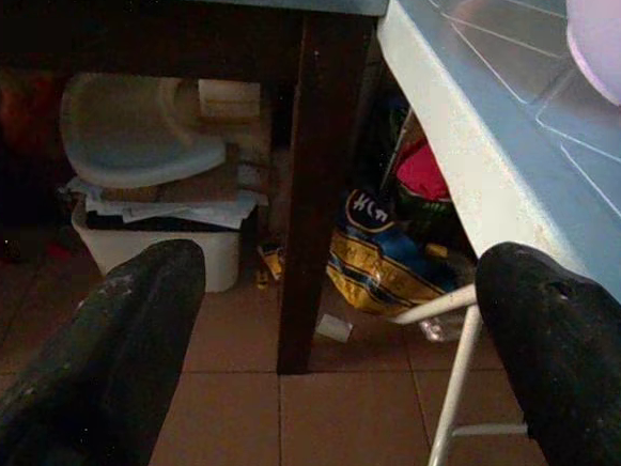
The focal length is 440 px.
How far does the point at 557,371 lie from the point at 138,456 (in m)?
0.07

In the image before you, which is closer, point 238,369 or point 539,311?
point 539,311

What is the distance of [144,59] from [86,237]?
1.724 feet

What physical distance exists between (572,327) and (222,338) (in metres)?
0.85

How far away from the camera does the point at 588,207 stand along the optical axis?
0.502 ft

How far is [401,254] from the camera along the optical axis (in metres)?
0.80

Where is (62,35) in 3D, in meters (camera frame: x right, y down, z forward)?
(-0.201, -0.160, 0.357)

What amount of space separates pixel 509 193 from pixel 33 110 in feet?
3.12

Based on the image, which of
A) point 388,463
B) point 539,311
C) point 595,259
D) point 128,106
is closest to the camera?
point 539,311

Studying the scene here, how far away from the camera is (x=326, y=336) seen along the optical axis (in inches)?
35.00

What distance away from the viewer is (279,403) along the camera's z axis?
2.584ft

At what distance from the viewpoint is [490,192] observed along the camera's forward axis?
0.587 ft

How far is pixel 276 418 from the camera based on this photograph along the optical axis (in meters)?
0.77

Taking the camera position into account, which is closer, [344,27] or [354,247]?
[344,27]

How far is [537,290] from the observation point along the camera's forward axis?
7.6cm

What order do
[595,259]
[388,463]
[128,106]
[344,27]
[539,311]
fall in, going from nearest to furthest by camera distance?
[539,311] < [595,259] < [344,27] < [388,463] < [128,106]

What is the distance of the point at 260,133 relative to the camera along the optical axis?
2.992 ft

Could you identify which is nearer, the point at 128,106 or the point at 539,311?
the point at 539,311

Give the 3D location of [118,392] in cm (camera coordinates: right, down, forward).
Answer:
(-2.7, 2.3, 6.1)

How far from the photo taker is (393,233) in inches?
32.56

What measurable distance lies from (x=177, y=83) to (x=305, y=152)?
61.9cm

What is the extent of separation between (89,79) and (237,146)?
369mm

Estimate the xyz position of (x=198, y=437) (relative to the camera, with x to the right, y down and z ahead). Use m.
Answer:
(-0.190, 0.347, 0.734)
